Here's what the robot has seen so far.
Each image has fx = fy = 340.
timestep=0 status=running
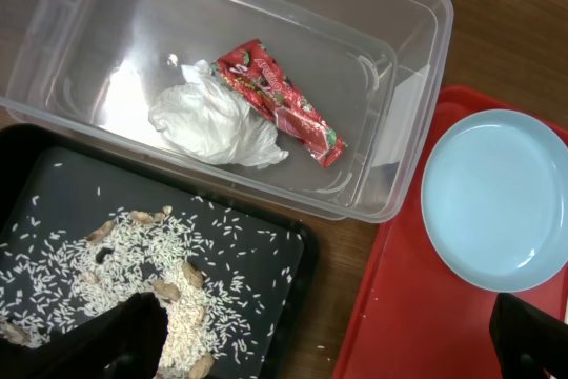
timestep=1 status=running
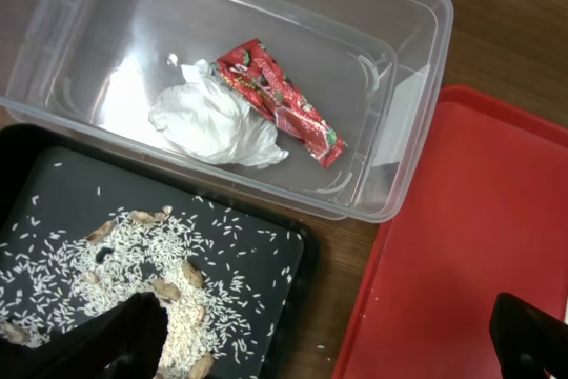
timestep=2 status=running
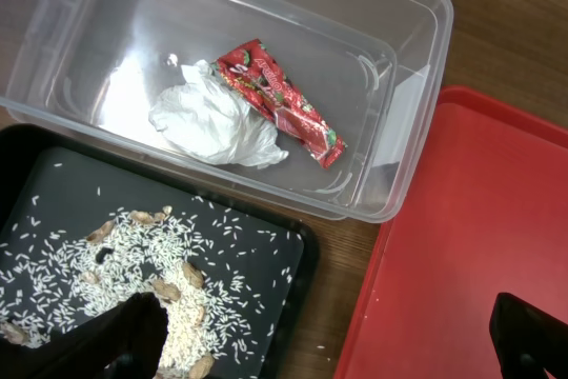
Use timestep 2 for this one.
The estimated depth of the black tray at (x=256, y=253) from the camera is 317 mm.
